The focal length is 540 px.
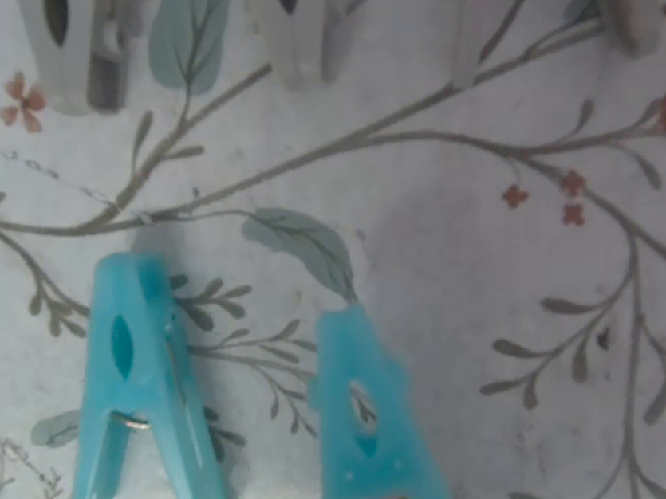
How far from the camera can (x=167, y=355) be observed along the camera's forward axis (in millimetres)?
101

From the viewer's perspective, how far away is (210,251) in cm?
10.7

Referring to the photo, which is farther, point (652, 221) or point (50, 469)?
point (50, 469)

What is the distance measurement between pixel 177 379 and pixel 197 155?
1.62 inches

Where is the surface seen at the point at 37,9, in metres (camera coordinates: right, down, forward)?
(-0.050, -0.037, 0.094)

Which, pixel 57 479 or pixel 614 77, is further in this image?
pixel 57 479

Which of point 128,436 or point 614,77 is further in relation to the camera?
point 128,436

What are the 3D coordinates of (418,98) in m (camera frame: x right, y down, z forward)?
(0.015, -0.025, 0.098)

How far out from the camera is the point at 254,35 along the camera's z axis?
3.99 inches

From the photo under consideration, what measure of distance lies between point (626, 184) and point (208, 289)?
80 mm

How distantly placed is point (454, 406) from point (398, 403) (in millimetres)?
11

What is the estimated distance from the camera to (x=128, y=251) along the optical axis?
0.109 meters

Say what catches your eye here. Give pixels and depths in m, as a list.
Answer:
- loose teal pin (143, 395): 0.100 m

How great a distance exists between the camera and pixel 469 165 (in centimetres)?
9.8

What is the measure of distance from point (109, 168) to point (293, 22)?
0.153 feet

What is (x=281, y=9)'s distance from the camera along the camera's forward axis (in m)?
0.088

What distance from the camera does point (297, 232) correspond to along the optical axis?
10.4 cm

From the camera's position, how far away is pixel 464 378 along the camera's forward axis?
10.3 centimetres
